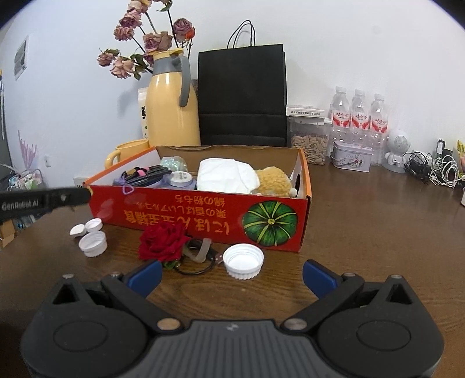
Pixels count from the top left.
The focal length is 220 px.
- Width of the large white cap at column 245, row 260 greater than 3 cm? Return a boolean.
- True
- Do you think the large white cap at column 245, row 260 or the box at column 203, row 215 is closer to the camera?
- The large white cap.
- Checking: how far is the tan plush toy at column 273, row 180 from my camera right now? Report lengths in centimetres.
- About 31 cm.
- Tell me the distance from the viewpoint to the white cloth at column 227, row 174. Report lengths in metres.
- About 0.28 m.
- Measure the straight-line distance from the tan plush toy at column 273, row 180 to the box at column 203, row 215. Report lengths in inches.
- About 5 in.
